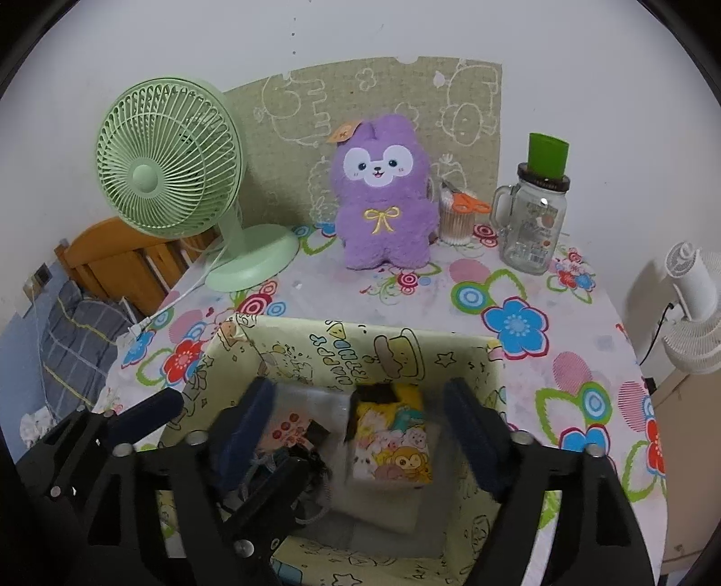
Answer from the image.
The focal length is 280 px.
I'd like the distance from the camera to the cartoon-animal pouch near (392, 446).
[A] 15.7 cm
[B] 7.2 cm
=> A
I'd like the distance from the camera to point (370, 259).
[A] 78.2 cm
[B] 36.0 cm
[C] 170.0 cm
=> B
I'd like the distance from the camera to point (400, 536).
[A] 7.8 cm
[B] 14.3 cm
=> B
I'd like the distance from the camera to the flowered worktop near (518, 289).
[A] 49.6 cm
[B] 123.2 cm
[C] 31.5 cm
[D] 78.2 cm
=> C
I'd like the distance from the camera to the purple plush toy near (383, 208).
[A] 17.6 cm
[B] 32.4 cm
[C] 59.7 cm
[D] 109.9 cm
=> B
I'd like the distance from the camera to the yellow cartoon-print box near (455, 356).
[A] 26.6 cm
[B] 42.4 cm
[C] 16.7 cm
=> C
